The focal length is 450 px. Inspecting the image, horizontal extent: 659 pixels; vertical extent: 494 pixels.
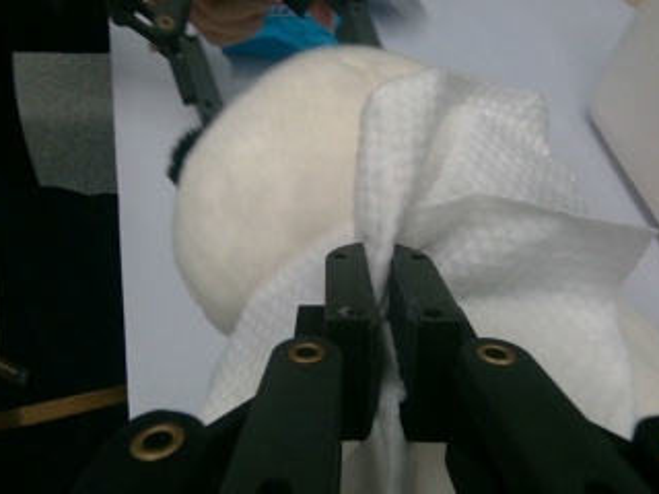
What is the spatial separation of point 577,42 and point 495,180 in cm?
37.8

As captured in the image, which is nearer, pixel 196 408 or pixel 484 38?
pixel 196 408

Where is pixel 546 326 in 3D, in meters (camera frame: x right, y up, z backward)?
(0.055, -0.020, -0.113)

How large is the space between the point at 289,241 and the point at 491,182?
5.8cm

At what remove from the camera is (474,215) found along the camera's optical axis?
0.373ft

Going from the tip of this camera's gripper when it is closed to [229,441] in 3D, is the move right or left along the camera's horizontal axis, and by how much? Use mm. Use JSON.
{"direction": "left", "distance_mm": 22}

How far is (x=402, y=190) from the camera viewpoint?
107 mm

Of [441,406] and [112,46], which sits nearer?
[441,406]

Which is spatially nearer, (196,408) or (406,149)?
(406,149)

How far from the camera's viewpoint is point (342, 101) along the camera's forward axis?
14.8 centimetres

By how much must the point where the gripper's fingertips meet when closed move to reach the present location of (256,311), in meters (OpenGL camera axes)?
(-0.027, -0.009, 0.003)

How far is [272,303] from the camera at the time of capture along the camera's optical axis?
0.355 feet

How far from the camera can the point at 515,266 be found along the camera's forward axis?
0.377 feet

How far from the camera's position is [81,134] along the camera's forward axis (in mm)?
1279

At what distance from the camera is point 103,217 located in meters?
0.382

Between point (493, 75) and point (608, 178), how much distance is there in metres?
0.129

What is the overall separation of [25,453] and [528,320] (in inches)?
11.85

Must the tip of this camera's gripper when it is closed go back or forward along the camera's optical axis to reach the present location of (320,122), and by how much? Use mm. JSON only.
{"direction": "forward", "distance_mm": 35}

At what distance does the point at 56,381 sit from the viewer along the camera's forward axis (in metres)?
0.296

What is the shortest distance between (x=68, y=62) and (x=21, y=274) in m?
1.475

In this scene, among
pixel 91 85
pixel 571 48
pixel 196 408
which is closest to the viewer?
pixel 196 408

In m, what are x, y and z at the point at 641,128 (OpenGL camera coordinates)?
(0.197, 0.075, -0.280)

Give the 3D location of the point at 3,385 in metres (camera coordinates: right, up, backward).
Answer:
(-0.208, -0.089, -0.283)

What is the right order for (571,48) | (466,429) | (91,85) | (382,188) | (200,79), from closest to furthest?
(466,429)
(382,188)
(200,79)
(571,48)
(91,85)

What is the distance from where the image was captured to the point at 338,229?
0.399ft

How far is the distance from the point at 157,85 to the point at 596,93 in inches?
12.82

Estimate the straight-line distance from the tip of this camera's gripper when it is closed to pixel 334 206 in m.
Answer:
0.024
